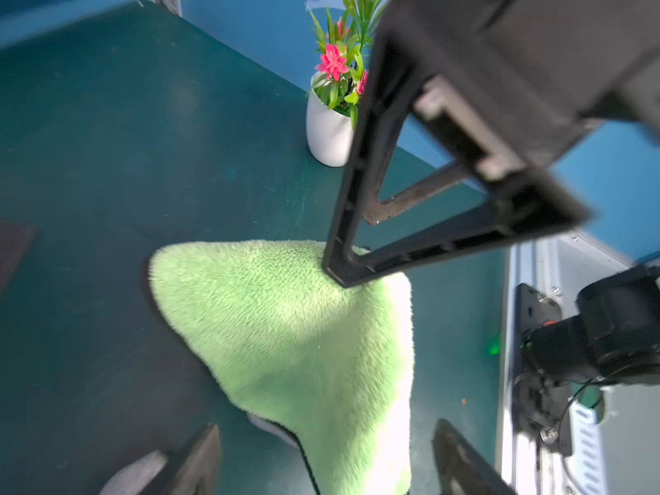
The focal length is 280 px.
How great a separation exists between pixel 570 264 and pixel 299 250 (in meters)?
0.530

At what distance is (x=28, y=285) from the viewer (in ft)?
0.717

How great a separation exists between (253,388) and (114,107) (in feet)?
1.153

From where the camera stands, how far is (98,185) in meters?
0.277

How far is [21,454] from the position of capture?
0.172m

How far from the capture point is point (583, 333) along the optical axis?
0.952ft

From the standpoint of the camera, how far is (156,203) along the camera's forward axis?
287 mm

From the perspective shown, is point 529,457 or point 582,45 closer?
point 582,45

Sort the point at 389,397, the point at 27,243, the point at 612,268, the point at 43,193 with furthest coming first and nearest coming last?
the point at 612,268
the point at 43,193
the point at 27,243
the point at 389,397

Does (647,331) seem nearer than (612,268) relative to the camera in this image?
Yes

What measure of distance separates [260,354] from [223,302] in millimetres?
35

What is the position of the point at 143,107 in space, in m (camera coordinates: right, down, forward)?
(-0.227, -0.159, 0.343)

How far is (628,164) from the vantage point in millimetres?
409

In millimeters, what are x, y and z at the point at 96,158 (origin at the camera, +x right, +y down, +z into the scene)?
(-244, -86, 290)

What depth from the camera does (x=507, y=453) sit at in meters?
0.274

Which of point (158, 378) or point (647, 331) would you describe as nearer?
point (158, 378)

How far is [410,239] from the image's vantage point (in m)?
0.103

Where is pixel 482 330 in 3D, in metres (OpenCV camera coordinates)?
(0.190, 0.097, 0.342)

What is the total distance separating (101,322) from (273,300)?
183 mm

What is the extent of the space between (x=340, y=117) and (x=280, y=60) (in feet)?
0.654

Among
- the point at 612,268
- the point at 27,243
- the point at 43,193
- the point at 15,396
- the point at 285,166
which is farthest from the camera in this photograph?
the point at 612,268

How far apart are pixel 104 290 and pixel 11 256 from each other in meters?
0.074

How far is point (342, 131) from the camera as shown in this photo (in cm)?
34.2
